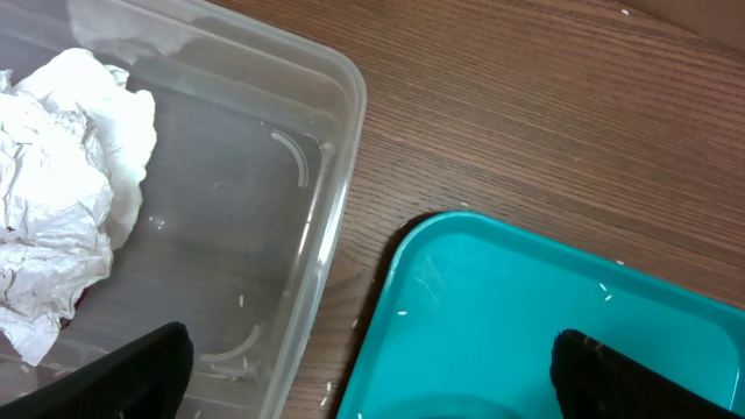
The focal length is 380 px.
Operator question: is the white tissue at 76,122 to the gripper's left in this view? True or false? true
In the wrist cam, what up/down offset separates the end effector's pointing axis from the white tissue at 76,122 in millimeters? Approximately 30 mm up.
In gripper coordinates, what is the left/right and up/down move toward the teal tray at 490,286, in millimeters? Shift 81 mm right and 90 mm down.
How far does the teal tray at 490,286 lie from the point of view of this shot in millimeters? Roughly 261 mm from the viewpoint.
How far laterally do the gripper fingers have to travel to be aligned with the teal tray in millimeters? Probably 81 mm right.
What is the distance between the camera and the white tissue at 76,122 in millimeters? Depth: 184 mm.
